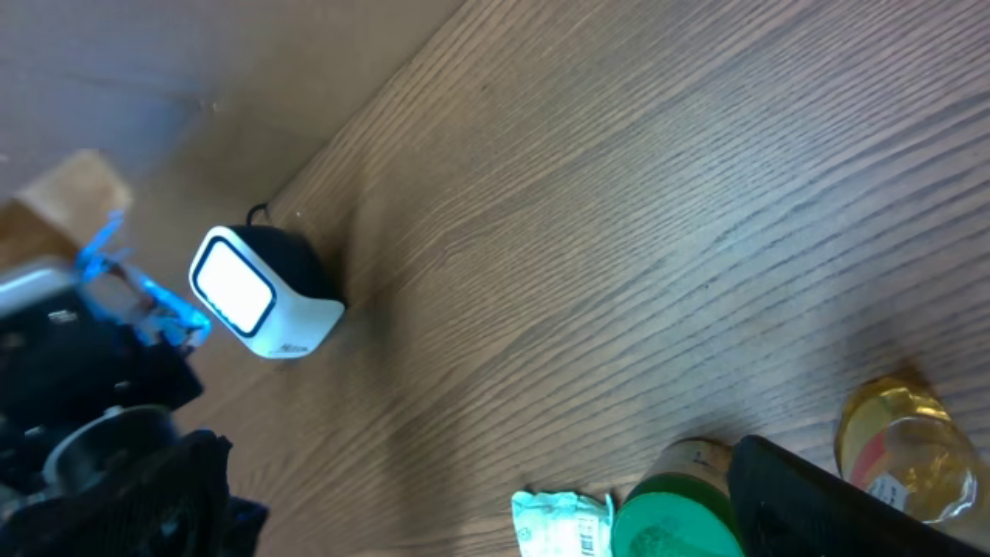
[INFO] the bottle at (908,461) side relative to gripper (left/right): Right
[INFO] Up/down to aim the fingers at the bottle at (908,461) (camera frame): Down
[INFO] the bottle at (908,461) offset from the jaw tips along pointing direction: 7.9 centimeters
